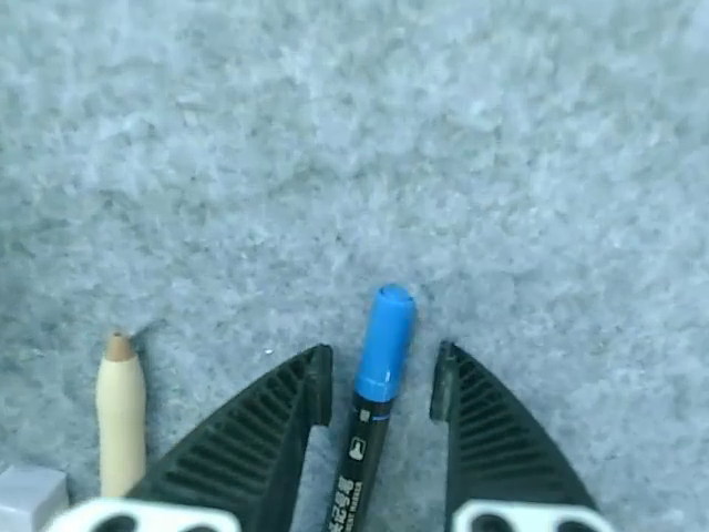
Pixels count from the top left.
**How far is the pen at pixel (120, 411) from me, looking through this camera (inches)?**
4.8 in

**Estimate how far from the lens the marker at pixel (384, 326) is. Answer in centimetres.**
11.1 cm

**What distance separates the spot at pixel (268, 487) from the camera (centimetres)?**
8.3 cm

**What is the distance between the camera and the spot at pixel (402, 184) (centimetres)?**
10.8 cm

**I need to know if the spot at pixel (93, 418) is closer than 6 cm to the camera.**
No

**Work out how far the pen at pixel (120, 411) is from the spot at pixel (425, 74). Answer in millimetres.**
106 mm

